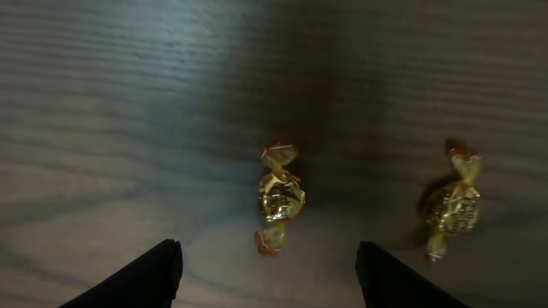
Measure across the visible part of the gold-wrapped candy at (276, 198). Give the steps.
True size: about 2.1 cm
Edges: (257, 197), (304, 201)
Size in the image = sqrt((304 - 257)^2 + (201 - 197)^2) = 47 px
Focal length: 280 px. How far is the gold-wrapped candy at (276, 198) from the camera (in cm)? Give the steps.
Depth = focal length * true size / size in the image = 280 * 2.1 / 47 = 12.5 cm
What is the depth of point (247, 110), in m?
0.12
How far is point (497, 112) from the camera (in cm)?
12.2
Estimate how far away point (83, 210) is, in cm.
13.6
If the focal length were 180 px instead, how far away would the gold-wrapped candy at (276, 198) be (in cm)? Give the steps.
Depth = focal length * true size / size in the image = 180 * 2.1 / 47 = 8.0 cm
